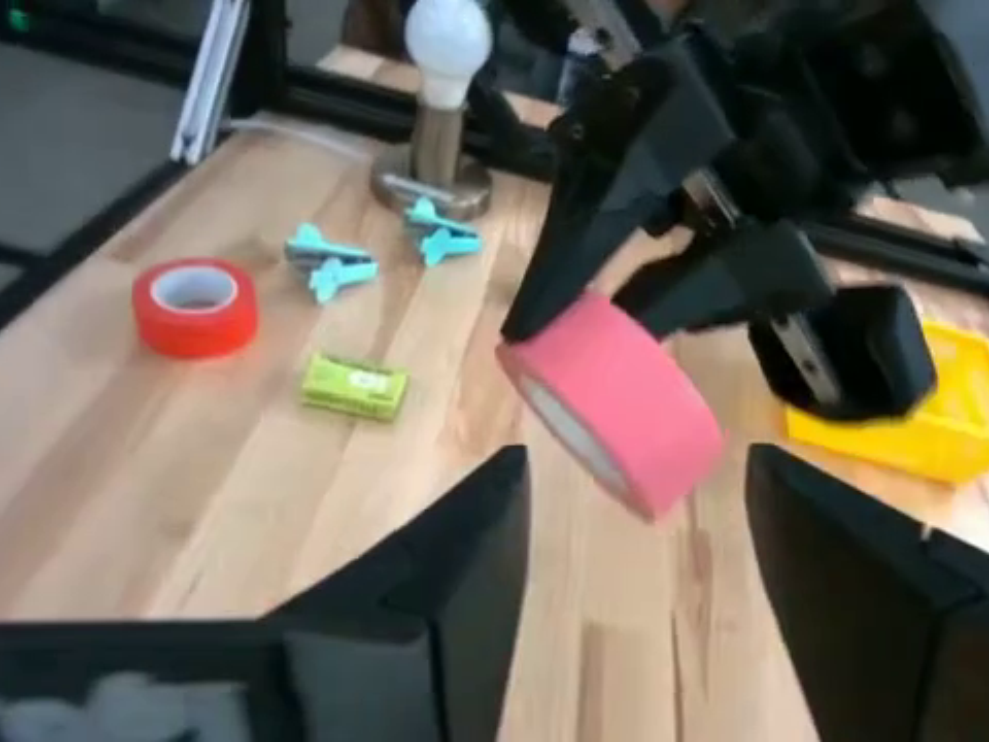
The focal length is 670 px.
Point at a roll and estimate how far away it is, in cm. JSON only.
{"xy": [617, 421], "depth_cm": 14.5}
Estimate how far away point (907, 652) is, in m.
0.065
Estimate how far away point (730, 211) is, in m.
0.203
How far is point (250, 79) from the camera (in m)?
0.555
